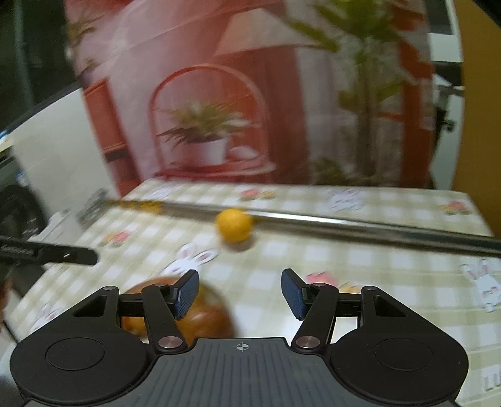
Would a 3 centimeters slot accommodate the lemon located at (234, 224) widthwise? Return a boolean.
false
The lemon located at (234, 224) — depth?
I'd estimate 35.5 centimeters.
